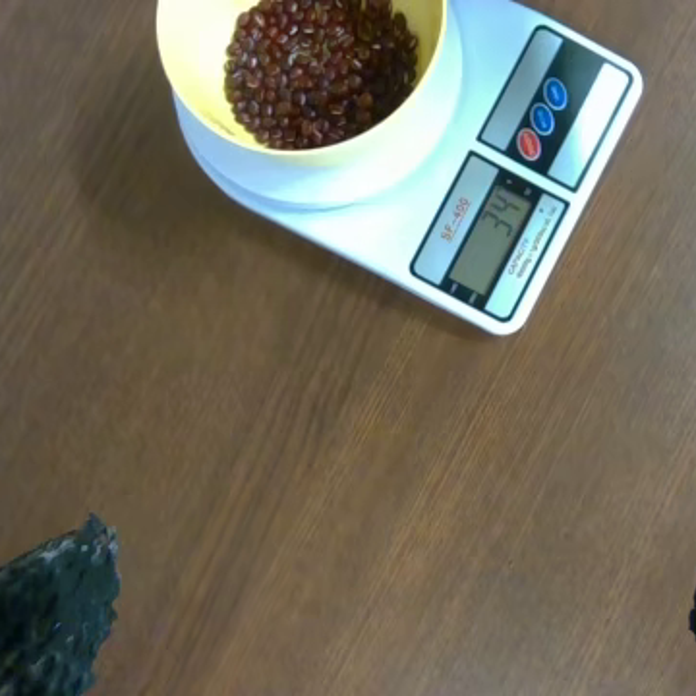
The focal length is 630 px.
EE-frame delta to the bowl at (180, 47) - Left 9.9 cm, up 7.1 cm, forward 22.1 cm
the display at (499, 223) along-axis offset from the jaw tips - 23.2 cm
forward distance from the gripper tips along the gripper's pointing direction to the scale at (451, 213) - 23.3 cm
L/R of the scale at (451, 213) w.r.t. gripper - Right
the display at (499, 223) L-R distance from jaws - Right 4.0 cm
